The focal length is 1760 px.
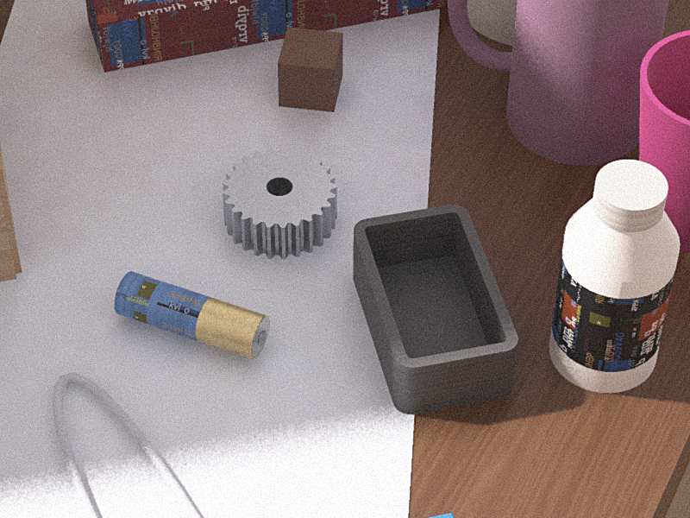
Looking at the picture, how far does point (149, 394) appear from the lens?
2.593 ft

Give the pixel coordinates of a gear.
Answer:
(279, 203)

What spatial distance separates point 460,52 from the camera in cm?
95.3

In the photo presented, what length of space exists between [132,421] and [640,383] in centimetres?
22.9

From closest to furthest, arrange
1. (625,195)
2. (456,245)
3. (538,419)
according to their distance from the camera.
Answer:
(625,195)
(538,419)
(456,245)

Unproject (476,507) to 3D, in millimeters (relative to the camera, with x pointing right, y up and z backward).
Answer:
(56, -106, -750)

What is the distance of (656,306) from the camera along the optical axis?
758 millimetres

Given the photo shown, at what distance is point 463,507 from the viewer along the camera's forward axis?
750 millimetres

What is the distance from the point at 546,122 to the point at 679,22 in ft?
0.456

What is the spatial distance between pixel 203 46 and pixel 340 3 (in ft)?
0.254

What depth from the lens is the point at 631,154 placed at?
899mm

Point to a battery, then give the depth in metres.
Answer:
(191,314), 0.798 metres

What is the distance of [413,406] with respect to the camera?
2.556 ft

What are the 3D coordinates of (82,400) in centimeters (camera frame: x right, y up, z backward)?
(-11.8, -6.3, -78.8)

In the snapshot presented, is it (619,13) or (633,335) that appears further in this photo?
(619,13)

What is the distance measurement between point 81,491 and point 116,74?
0.899 ft

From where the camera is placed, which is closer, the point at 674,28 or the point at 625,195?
the point at 625,195

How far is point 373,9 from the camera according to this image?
0.962 meters

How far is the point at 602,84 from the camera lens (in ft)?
2.801
